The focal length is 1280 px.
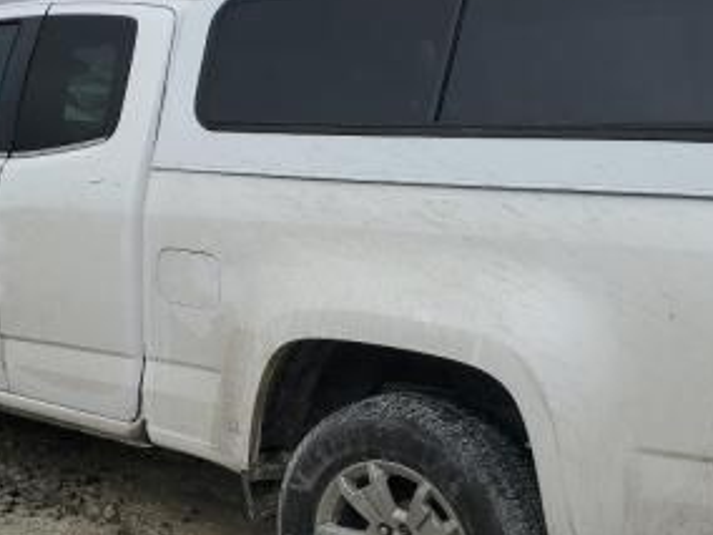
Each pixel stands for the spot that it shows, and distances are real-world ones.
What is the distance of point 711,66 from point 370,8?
1.03 meters

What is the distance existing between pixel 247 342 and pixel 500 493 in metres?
0.88

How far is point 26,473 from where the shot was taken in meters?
5.21

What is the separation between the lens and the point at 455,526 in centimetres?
324

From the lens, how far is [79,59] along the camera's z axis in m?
4.30

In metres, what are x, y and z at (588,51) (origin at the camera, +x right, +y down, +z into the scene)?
(0.56, -0.52, 3.13)

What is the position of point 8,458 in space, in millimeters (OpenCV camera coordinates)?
(-1485, 815, 5398)

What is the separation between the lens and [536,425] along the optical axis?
3.04m

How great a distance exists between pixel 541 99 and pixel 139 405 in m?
1.65

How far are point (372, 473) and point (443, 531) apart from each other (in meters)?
0.25

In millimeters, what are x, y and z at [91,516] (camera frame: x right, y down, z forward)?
(-1003, 941, 4778)

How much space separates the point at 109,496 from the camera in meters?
4.98

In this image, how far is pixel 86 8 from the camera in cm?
436

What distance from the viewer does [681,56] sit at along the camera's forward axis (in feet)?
9.82

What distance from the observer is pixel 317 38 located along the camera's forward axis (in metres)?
3.66

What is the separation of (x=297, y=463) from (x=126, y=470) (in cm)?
194

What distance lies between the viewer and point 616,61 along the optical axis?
10.1ft

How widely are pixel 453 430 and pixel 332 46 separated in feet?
3.77
